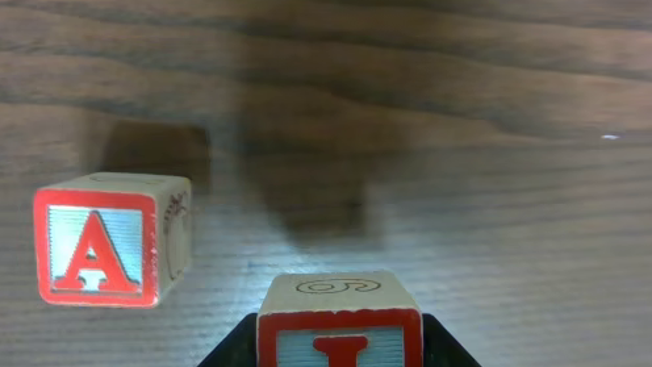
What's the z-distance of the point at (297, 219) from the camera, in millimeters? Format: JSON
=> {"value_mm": 134}
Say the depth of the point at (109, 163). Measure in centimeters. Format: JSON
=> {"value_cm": 13.0}
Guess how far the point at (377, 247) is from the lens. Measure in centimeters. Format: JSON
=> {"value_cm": 13.6}
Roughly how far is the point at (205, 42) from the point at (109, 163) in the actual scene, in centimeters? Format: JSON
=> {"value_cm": 4.7}
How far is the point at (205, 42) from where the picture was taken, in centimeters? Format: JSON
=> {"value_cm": 12.5}
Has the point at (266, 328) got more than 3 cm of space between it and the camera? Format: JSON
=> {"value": true}
